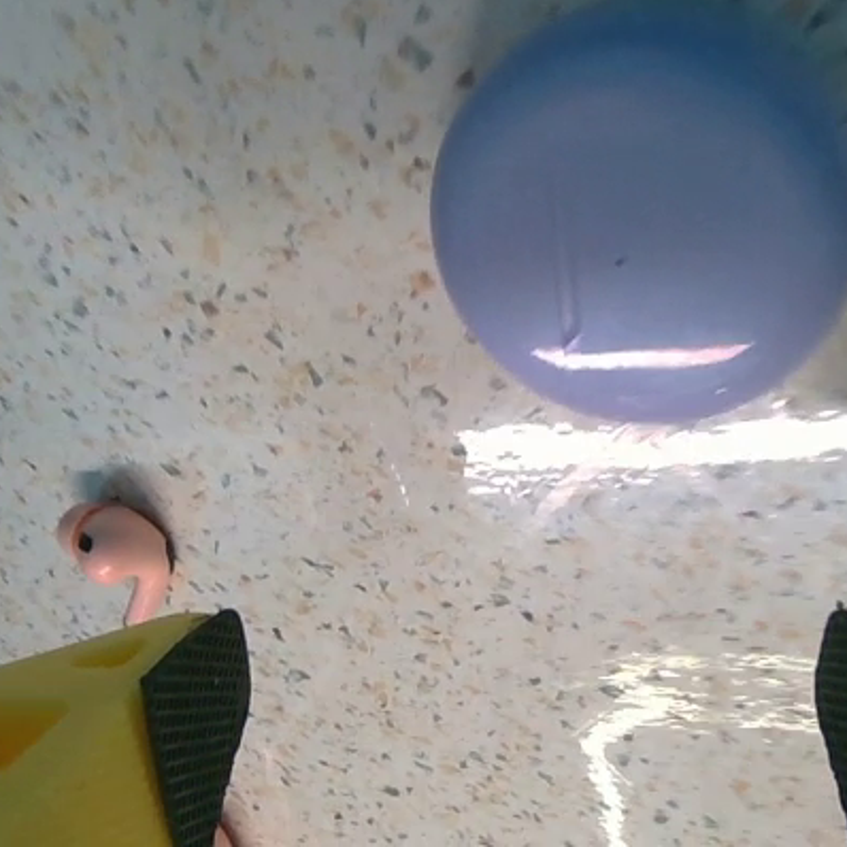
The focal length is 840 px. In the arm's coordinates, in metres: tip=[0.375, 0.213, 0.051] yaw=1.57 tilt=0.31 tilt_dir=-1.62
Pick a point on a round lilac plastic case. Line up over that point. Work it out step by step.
Round lilac plastic case: at (645, 209)
Going straight down, the gripper lands at: (608, 460)
Error right in the picture ≈ 0.007 m
Error up in the picture ≈ 0.045 m
Picture right, in the arm's axes = (cos(yaw), sin(yaw)) = (cos(1.57), sin(1.57)) = (0.001, 1.000)
Picture up, in the arm's axes = (-sin(yaw), cos(yaw)) = (-1.000, 0.001)
Move = error right × picture right + error up × picture up = 0.007 × (0.001, 1.000) + 0.045 × (-1.000, 0.001) = (-0.045, 0.007) m
Target = tip + move = (0.375, 0.213) + (-0.045, 0.007) = (0.330, 0.220) m
Distance to move = √((-0.045)² + 0.007²) = 0.046 m
Lined up to begin with (within 0.02 m)? 0.046 ≥ 0.02, so no
